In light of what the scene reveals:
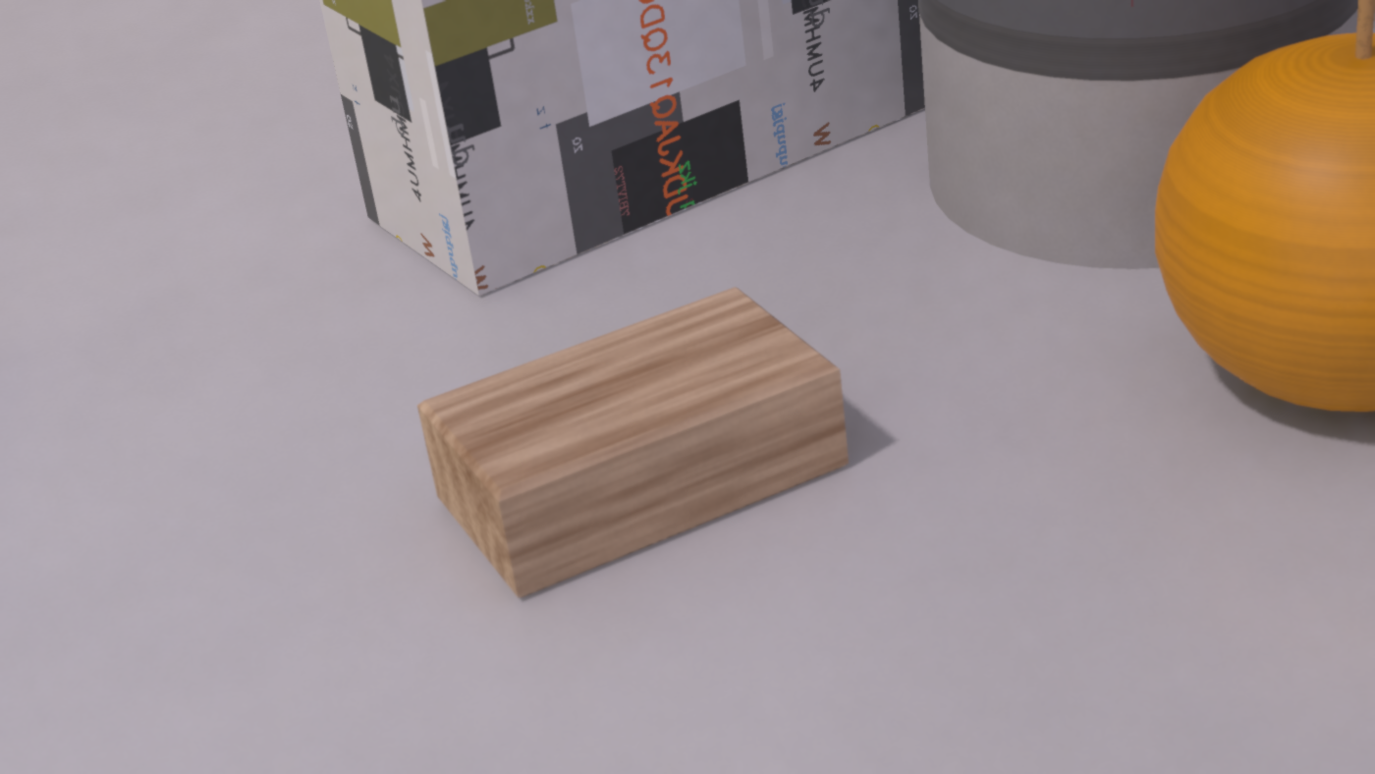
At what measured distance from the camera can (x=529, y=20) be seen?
405 mm

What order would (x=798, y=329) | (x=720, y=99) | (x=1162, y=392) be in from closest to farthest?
(x=1162, y=392) → (x=798, y=329) → (x=720, y=99)

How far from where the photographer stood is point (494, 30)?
402 mm

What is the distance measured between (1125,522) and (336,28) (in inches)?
7.85

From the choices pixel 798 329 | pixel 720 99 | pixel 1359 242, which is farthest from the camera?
pixel 720 99

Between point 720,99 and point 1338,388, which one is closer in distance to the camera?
point 1338,388

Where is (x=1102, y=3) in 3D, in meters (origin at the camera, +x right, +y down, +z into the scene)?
(0.076, -0.070, 0.376)

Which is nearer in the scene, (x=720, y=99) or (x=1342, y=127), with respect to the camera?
(x=1342, y=127)

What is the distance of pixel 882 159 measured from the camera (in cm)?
45.7

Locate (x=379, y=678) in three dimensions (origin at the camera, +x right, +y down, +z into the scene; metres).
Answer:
(-0.048, 0.046, 0.323)

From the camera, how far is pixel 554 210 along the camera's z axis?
1.399 ft

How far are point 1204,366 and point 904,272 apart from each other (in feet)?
0.222

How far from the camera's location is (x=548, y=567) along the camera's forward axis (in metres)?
0.335

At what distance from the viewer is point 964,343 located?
15.26 inches

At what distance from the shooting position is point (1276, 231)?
323 mm

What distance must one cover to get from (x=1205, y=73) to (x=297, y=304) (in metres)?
0.189

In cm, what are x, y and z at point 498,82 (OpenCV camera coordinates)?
(-3.7, -6.0, 40.7)

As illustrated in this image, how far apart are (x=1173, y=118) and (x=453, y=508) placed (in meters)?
0.152

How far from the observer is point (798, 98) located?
17.82 inches

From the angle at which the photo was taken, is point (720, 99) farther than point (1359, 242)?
Yes

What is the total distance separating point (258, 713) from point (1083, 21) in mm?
192

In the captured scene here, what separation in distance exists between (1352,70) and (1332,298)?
38 mm

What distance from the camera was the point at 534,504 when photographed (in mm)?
328
